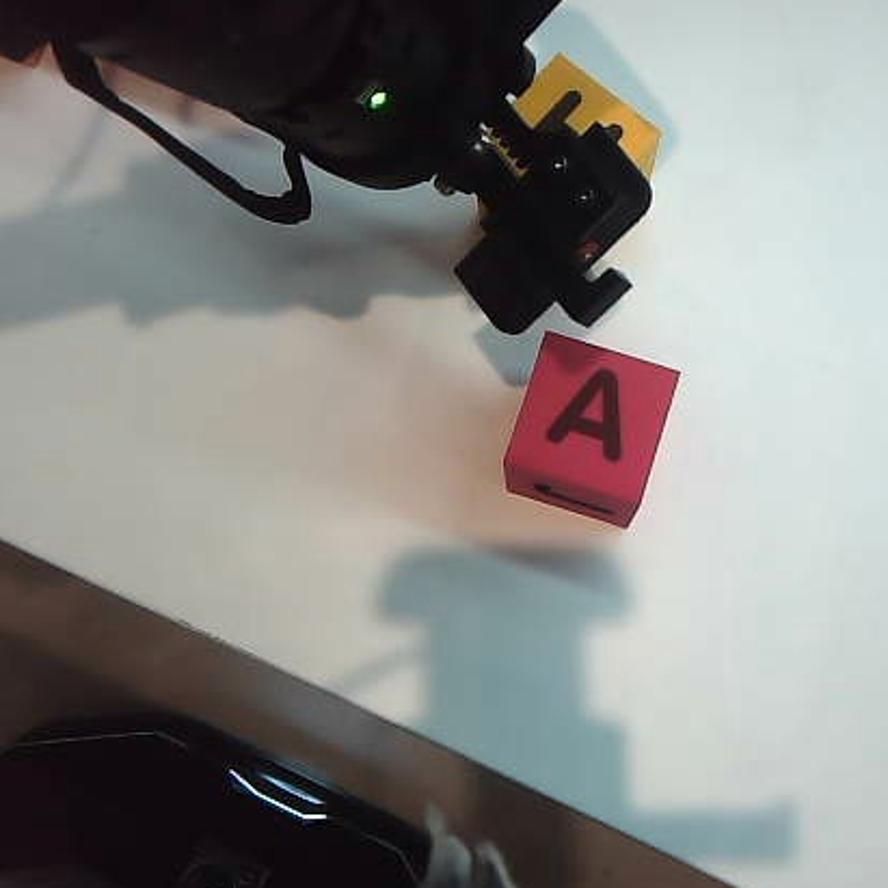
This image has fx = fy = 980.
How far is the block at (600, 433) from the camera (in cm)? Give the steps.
Real size ≈ 4.9 cm
Edge pixels: (522, 409), (656, 450)
Apparent size = sqrt((656 - 522)^2 + (450 - 409)^2) = 140 px
Distance from the camera = focal length * real size / apparent size = 980 * 4.9 / 140 = 34.3 cm
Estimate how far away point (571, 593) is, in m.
0.38
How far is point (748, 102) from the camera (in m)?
0.42
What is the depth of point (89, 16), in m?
0.17
